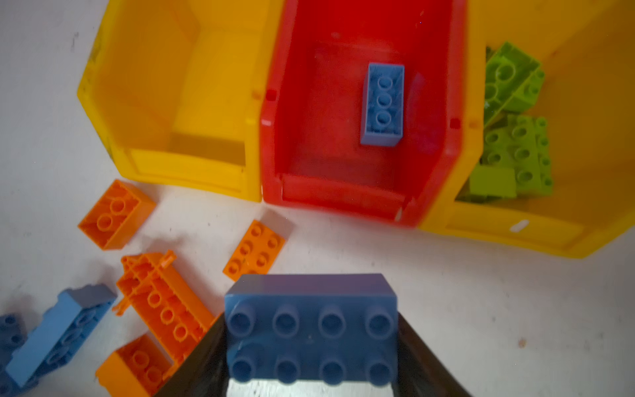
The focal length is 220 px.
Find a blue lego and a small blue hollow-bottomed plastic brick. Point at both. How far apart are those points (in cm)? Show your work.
Blue lego: pixel (382, 106), depth ~ 19.1 cm
Small blue hollow-bottomed plastic brick: pixel (312, 327), depth ~ 7.2 cm
Difference in the image plane ~ 12.9 cm
Depth difference = 19.1 - 7.2 = 11.9 cm
Distance = sqrt(difference in the image plane**2 + depth difference**2) = sqrt(12.9**2 + 11.9**2) = 17.6 cm
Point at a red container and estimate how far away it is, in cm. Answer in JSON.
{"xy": [303, 157], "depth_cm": 20.9}
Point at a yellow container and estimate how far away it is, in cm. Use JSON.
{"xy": [170, 93], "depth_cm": 21.7}
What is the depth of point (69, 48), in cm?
24.3
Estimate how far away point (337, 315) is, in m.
0.07
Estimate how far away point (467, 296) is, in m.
0.19
